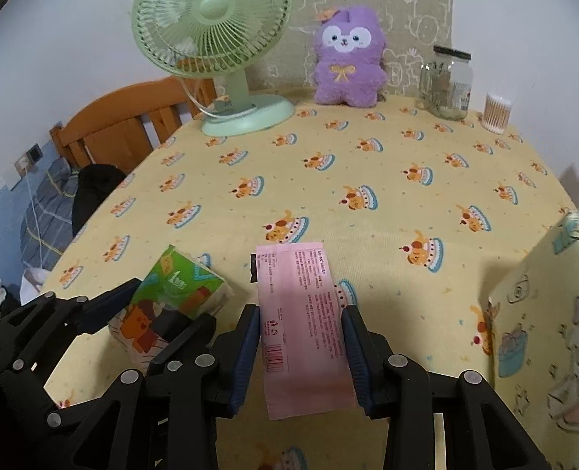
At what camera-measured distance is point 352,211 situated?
22.6 centimetres

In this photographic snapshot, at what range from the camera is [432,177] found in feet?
0.82

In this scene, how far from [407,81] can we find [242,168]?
42.7 centimetres

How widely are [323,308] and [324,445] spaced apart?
0.08 m

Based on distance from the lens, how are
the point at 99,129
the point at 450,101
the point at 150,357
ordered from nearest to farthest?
the point at 150,357 → the point at 450,101 → the point at 99,129

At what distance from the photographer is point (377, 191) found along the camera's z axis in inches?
9.55

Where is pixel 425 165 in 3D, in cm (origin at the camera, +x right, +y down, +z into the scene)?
(16.2, -8.5, 26.8)

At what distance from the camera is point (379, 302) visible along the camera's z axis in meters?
0.16

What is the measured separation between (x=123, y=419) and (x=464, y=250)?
23.8 cm

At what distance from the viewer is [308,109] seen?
436 mm

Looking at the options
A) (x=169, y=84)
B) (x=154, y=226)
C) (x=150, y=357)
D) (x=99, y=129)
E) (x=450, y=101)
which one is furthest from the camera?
(x=99, y=129)

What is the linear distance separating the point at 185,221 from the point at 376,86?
39.8 cm

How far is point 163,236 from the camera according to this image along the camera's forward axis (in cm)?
23.8

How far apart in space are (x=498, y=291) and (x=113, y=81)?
1.00m

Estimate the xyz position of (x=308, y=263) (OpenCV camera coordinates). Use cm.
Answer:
(1.0, 1.5, 13.6)

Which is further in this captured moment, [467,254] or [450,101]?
[450,101]

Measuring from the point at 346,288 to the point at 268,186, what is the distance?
0.478 ft

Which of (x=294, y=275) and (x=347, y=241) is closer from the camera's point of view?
(x=294, y=275)

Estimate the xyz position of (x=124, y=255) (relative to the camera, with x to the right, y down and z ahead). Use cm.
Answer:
(-17.4, 1.9, 22.8)

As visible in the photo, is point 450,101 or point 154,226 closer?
point 154,226

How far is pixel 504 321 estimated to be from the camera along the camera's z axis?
0.11 meters

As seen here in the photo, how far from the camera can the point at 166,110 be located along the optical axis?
612 millimetres

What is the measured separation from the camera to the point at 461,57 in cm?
28.2
